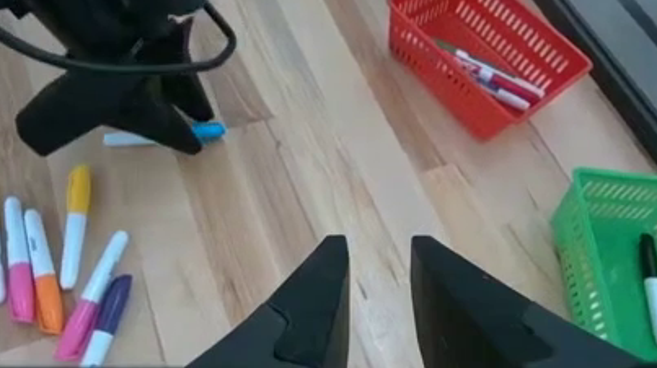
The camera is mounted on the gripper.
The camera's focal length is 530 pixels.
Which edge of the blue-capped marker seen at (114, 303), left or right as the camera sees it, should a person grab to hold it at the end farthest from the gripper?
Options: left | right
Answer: left
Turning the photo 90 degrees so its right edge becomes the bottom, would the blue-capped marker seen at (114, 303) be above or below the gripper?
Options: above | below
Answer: above
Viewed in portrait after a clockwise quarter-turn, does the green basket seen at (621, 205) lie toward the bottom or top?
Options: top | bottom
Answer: bottom
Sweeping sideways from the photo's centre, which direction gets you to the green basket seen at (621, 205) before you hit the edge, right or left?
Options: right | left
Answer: right
